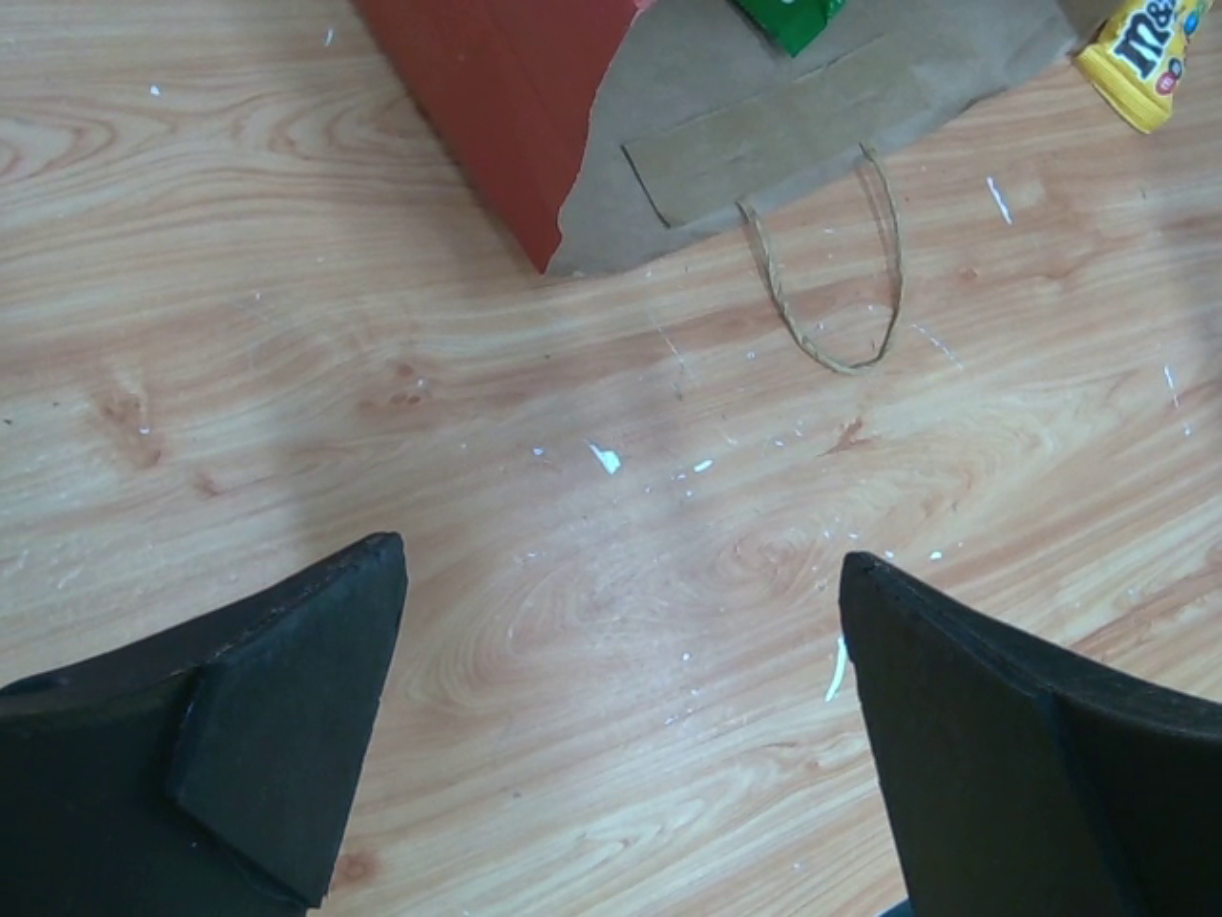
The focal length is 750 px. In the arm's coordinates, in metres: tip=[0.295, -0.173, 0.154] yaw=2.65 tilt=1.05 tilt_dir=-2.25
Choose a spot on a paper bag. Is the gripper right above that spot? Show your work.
Paper bag: at (613, 125)
Spot straight below the gripper: (505, 563)
Error right in the picture ≈ 0.035 m
Error up in the picture ≈ 0.183 m
Picture right, in the arm's axes = (cos(yaw), sin(yaw)) = (cos(2.65), sin(2.65)) = (-0.882, 0.472)
Picture up, in the arm's axes = (-sin(yaw), cos(yaw)) = (-0.472, -0.882)
Move = error right × picture right + error up × picture up = 0.035 × (-0.882, 0.472) + 0.183 × (-0.472, -0.882) = (-0.117, -0.145) m
Target = tip + move = (0.295, -0.173) + (-0.117, -0.145) = (0.178, -0.318) m
Distance to move = √((-0.117)² + (-0.145)²) = 0.186 m
Lined up (within 0.02 m)? 0.186 ≥ 0.02, so no
